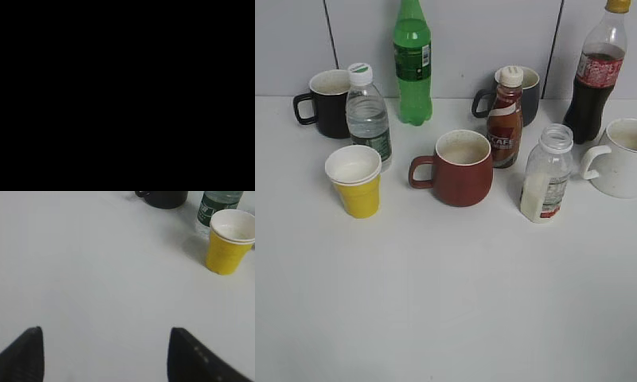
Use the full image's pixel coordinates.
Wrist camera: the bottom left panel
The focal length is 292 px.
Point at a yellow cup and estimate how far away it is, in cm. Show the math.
Location: (232, 241)
Edges: (231, 273), (239, 210)
Apparent span = sqrt((239 - 231)^2 + (273 - 210)^2) = 64 px
Actual span ≈ 9.7 cm
Distance from the camera = focal length * actual span / apparent span = 292 * 9.7 / 64 = 44.3 cm
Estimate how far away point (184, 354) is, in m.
0.10
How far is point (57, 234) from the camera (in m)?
0.53
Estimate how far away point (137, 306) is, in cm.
41.9
